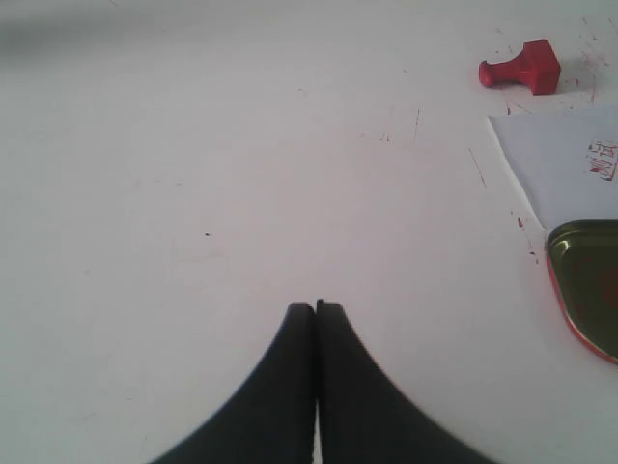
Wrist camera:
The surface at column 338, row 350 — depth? 91 mm
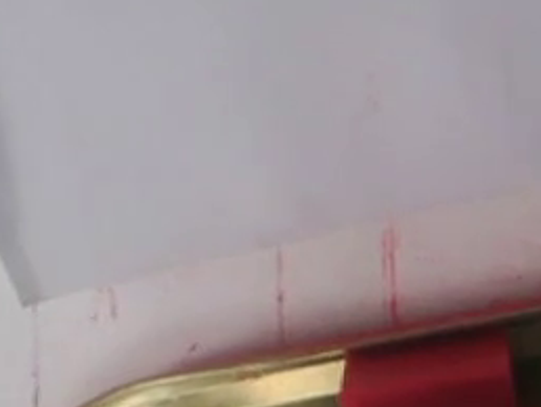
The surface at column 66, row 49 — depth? 137 mm
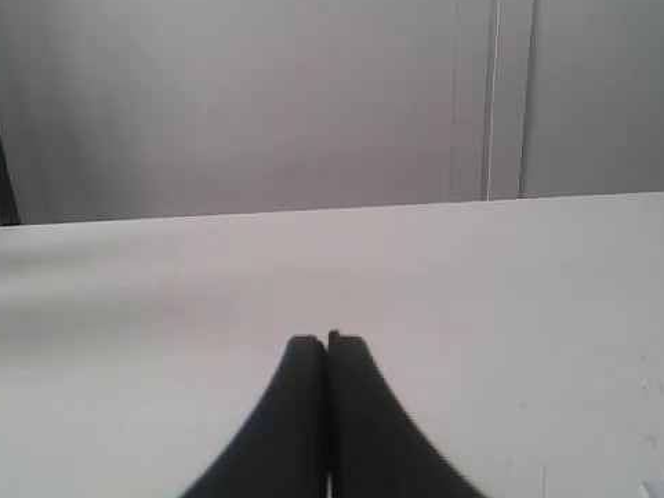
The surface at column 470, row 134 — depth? 1039 mm
